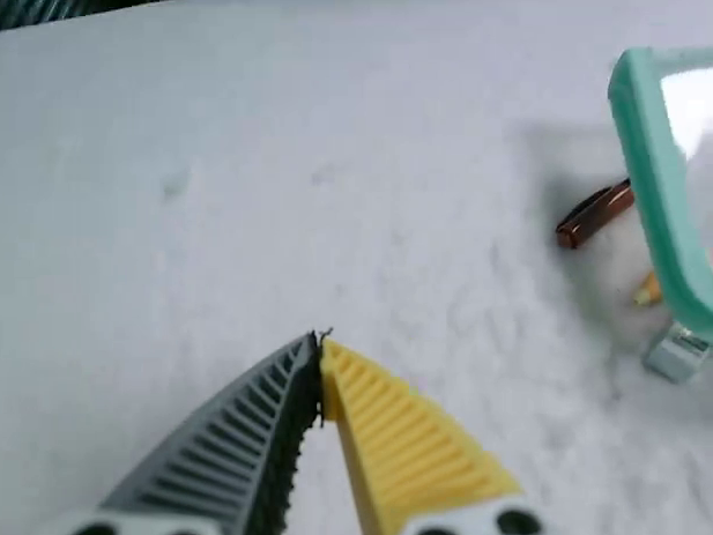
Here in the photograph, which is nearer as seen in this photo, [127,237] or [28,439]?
[28,439]

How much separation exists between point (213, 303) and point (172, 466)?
0.18 m

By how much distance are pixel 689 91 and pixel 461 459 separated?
20.4 centimetres

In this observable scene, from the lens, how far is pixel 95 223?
0.30 m

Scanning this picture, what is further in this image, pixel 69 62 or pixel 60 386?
pixel 69 62

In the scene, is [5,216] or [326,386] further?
[5,216]

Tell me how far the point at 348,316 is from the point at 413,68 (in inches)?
6.99

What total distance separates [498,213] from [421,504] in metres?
0.20

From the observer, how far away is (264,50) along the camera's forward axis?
36.7cm

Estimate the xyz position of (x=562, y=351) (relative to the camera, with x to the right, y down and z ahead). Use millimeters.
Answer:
(85, 35, 216)

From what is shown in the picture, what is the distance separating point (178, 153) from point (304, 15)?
5.75 inches

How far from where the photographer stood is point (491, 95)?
307 millimetres

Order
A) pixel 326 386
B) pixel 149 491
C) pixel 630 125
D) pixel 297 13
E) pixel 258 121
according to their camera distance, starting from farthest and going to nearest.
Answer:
pixel 297 13, pixel 258 121, pixel 630 125, pixel 326 386, pixel 149 491

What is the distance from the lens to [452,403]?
21.2 cm

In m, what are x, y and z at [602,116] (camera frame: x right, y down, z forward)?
(0.133, -0.082, 0.284)

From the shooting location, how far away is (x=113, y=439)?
22.7 centimetres

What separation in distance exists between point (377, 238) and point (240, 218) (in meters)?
0.08

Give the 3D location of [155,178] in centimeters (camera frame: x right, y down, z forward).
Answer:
(-12.1, -5.4, 31.5)

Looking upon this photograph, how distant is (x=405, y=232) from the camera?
0.26 meters

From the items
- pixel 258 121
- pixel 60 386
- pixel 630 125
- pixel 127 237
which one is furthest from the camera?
pixel 258 121

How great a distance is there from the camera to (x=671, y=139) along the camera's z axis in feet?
0.66

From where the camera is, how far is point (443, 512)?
0.08 meters

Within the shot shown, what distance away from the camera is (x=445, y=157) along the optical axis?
286 millimetres
